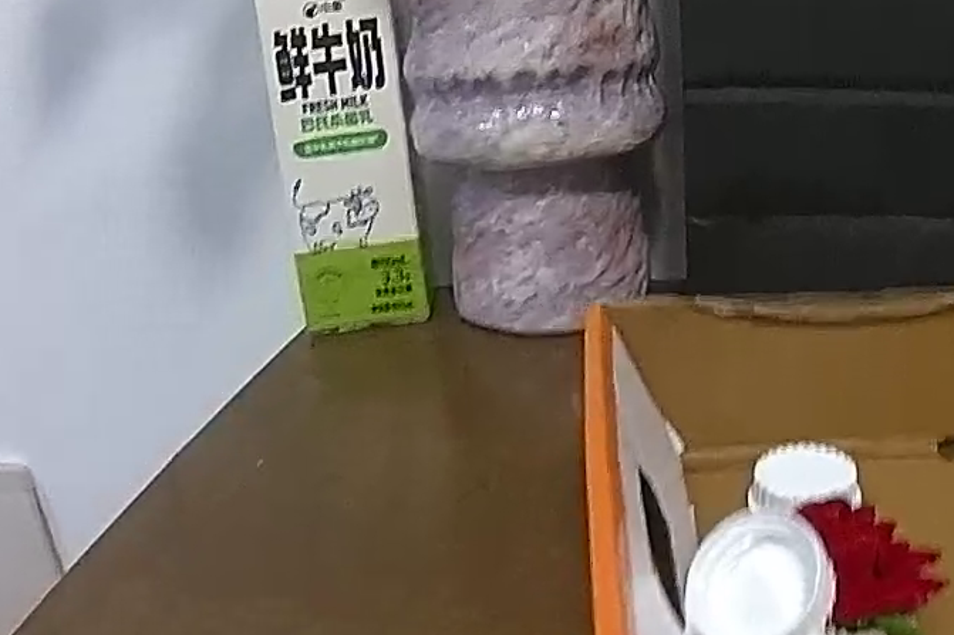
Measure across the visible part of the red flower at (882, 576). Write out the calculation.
True size ~ 3.4 cm
Opposite edges: (862, 508), (894, 617)
Size in pixels = sqrt((894 - 862)**2 + (617 - 508)**2) = 114 px
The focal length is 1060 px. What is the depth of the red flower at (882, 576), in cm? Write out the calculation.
Distance = focal length * true size / size in pixels = 1060 * 3.4 / 114 = 31.6 cm
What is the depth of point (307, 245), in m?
0.565
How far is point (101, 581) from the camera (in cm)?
37.5
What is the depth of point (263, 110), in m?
0.640
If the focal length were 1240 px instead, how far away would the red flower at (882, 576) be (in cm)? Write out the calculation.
Distance = focal length * true size / size in pixels = 1240 * 3.4 / 114 = 37.0 cm
